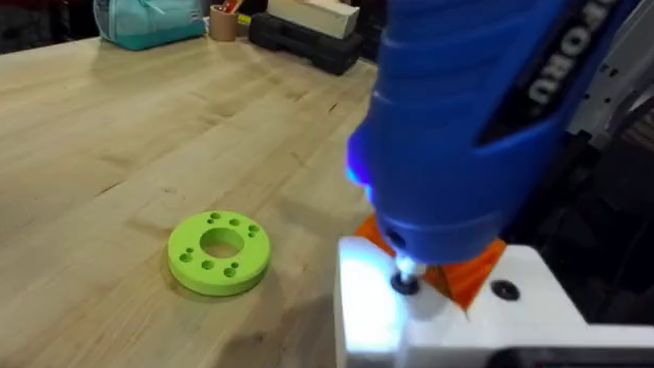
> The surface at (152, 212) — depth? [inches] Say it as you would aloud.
sixteen inches
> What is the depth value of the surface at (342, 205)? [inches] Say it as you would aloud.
nineteen inches
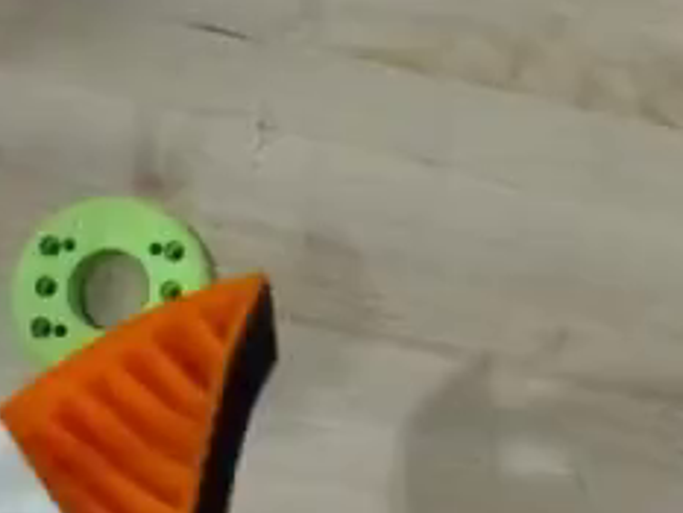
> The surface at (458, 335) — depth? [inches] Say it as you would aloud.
twenty-two inches
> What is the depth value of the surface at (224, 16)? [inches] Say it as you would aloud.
twenty-three inches
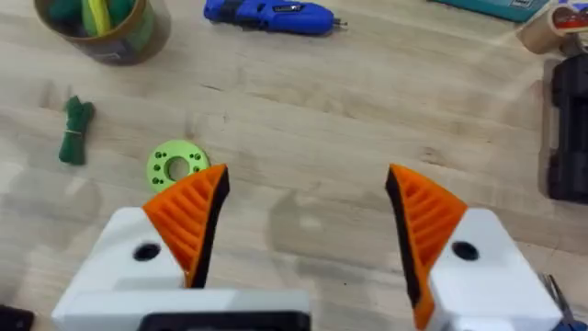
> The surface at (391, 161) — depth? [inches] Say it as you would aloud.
twenty-three inches
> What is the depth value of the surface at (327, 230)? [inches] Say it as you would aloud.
twenty-two inches
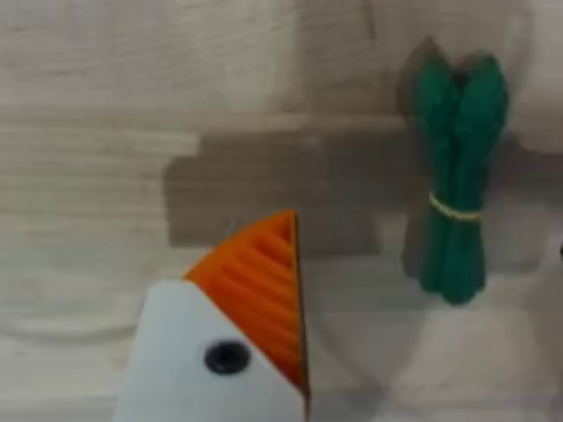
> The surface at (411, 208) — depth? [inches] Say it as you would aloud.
nine inches
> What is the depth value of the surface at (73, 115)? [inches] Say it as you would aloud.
eight inches
